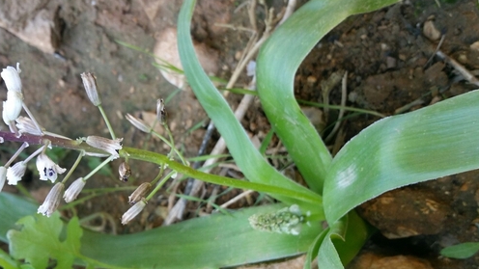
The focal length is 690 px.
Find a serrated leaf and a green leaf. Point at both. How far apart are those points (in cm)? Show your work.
Serrated leaf: pixel (46, 243), depth: about 41.1 cm
Green leaf: pixel (199, 245), depth: about 42.7 cm
Difference across the image: about 9.1 cm
Depth difference = 42.7 - 41.1 = 1.6 cm
Total distance = sqrt(difference across the image^2 + depth difference^2) = sqrt(9.1^2 + 1.6^2) = 9.2 cm
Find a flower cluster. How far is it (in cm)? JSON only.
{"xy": [30, 135], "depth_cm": 30.3}
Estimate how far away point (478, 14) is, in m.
0.419
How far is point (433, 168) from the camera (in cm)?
31.8
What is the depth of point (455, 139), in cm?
31.7
